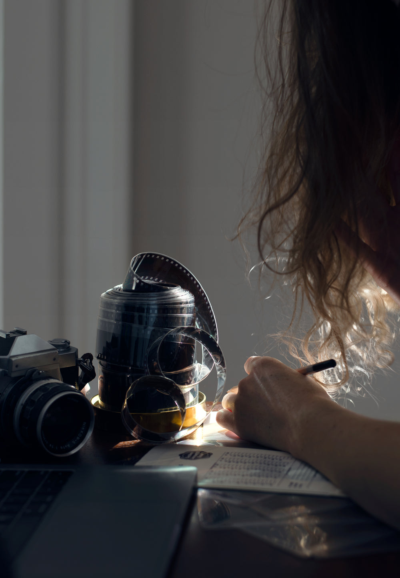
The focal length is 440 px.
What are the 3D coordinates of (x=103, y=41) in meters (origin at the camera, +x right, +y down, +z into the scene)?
(-0.32, -0.83, 1.49)

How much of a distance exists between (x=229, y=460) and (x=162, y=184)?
1278 mm

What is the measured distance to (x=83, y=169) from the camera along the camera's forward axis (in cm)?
146

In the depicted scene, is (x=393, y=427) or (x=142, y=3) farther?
(x=142, y=3)

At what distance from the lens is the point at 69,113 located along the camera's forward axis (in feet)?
4.57

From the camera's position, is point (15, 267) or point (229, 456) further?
point (15, 267)

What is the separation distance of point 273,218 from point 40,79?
0.91 metres

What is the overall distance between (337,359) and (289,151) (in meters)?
0.42

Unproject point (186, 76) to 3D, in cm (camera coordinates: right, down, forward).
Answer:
(-5, -77, 161)

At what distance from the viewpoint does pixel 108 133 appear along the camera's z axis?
1.53 metres

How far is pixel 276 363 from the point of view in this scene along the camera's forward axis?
68cm

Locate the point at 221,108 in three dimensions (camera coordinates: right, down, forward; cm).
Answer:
(8, -65, 160)

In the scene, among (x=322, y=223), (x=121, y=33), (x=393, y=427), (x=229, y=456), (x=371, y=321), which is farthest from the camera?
(x=121, y=33)

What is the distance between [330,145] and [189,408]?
1.46 ft

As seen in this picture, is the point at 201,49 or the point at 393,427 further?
the point at 201,49

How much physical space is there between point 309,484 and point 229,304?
120cm

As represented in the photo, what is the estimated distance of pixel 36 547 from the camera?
1.14 ft

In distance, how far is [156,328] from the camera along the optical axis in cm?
66

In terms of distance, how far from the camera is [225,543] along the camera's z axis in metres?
0.37

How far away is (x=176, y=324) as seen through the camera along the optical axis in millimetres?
677

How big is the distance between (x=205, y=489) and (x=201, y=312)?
368mm

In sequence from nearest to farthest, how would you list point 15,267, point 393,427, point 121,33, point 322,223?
point 393,427
point 322,223
point 15,267
point 121,33

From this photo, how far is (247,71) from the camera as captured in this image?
1557 millimetres
